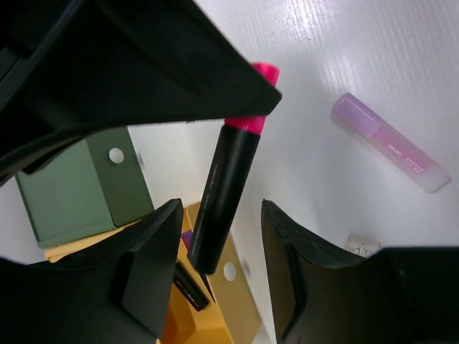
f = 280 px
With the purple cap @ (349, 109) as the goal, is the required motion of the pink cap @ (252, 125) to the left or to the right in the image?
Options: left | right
right
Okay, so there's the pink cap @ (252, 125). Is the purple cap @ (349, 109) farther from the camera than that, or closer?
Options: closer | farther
farther
